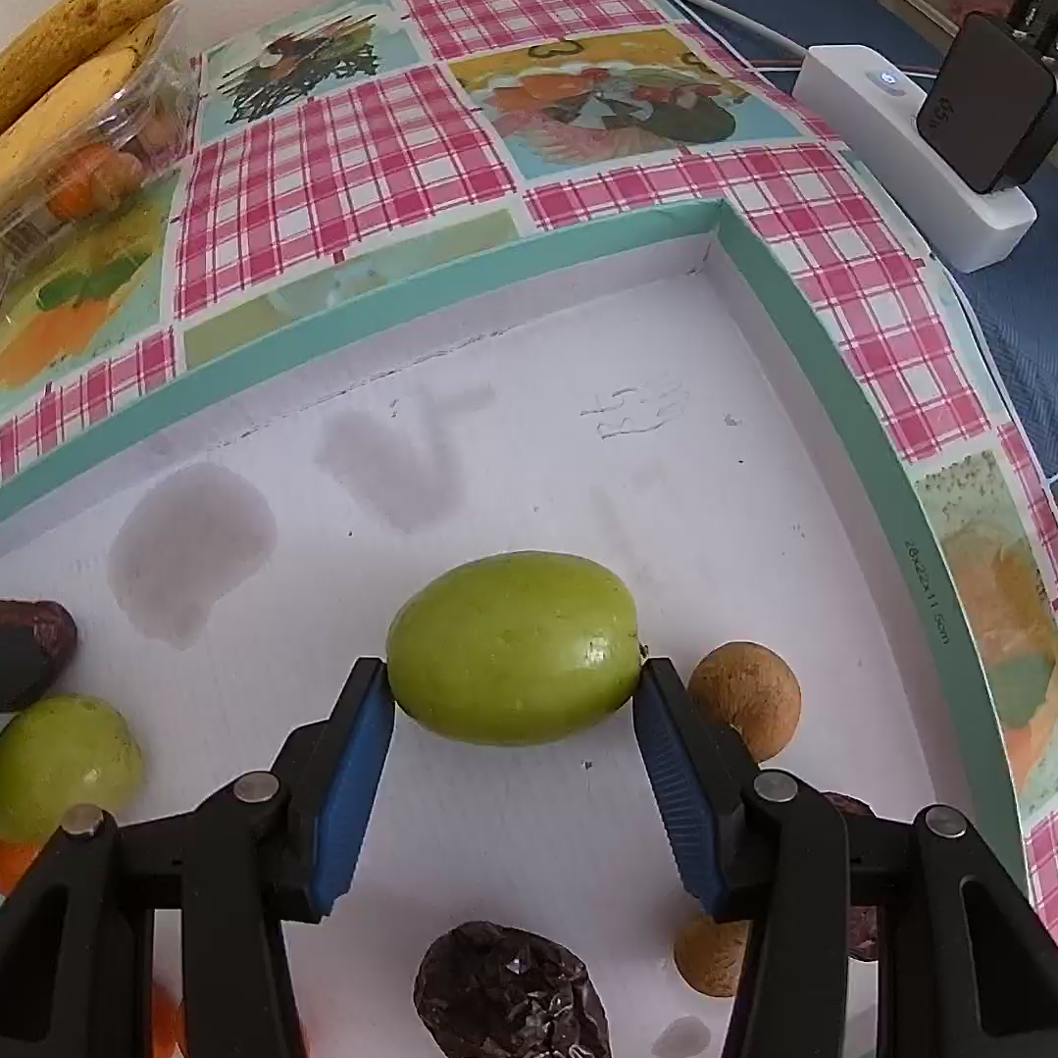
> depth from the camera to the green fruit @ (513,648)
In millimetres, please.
103mm
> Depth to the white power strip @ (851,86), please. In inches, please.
6.6in
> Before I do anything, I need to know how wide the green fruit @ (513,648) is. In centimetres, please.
4.8cm
